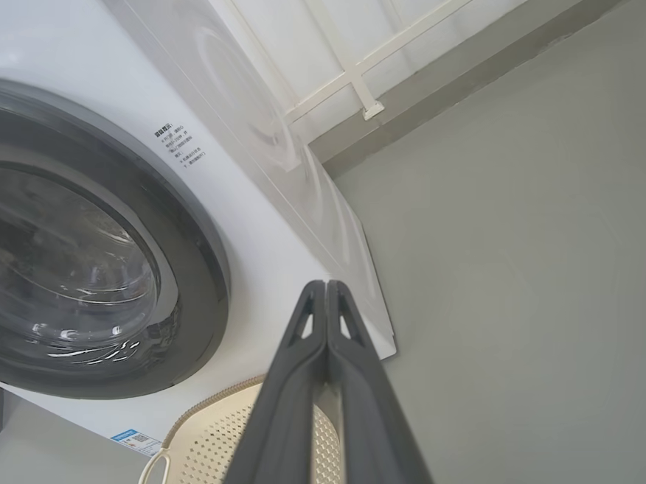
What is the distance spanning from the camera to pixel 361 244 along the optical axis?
79.8cm

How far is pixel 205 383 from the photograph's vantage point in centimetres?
60.2

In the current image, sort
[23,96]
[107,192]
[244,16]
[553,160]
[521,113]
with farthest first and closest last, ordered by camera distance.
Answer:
[244,16] → [521,113] → [553,160] → [107,192] → [23,96]

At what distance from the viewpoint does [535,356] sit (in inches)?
19.65

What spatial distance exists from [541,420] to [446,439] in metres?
0.123

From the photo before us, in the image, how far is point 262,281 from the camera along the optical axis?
0.486 m

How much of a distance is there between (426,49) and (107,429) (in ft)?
4.600

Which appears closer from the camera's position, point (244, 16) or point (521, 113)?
point (521, 113)

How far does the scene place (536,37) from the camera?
1.056m

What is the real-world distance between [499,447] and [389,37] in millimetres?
1165

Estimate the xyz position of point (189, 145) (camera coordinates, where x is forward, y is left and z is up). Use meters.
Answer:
(0.379, 0.140, 0.100)

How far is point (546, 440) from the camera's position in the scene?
0.422m

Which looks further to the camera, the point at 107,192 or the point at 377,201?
the point at 377,201

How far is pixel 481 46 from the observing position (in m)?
1.161

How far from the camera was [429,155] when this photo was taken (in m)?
1.036

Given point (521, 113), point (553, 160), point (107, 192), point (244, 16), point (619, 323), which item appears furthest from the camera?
point (244, 16)

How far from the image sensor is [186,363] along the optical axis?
52.0 centimetres

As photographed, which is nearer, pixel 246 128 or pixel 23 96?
pixel 23 96

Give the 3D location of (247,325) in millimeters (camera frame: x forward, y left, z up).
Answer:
(531, 115, -125)

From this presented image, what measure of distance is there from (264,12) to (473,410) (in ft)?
3.849

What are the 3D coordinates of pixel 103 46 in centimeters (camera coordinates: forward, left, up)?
(32.6, 19.9, 17.7)

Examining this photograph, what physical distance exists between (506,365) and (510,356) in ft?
0.047

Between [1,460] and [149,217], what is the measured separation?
5.108 ft
